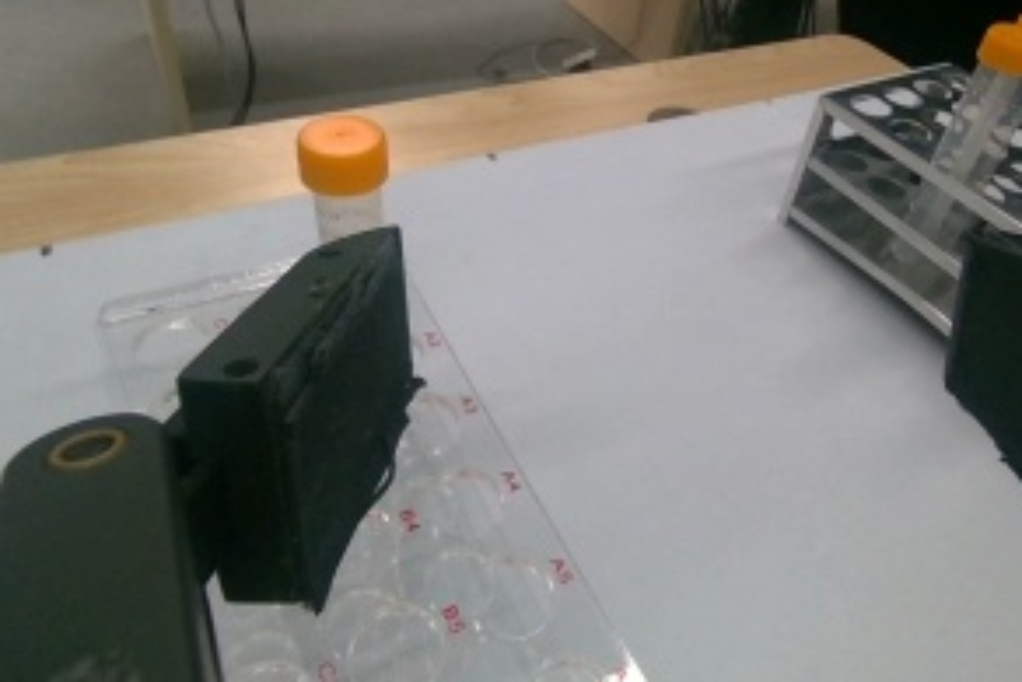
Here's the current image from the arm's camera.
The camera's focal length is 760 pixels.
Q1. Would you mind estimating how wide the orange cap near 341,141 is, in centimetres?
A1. About 2.0cm, judging by the image.

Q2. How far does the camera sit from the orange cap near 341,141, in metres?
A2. It's roughly 0.180m from the lens.

